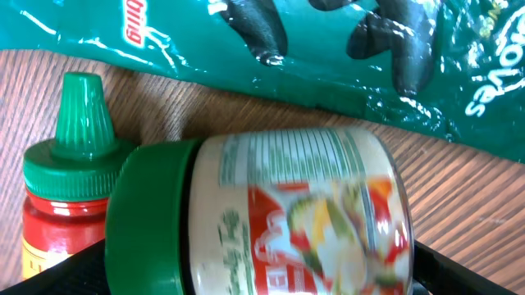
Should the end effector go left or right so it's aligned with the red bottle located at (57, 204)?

Hmm, left.

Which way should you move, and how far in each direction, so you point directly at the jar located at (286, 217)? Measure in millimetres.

Shift 7 mm to the right and 27 mm up.

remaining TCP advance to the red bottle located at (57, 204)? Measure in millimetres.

Something like 7 mm.

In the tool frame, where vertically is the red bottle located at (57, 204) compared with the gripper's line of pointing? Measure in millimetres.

Moving 12 mm up aligns it.

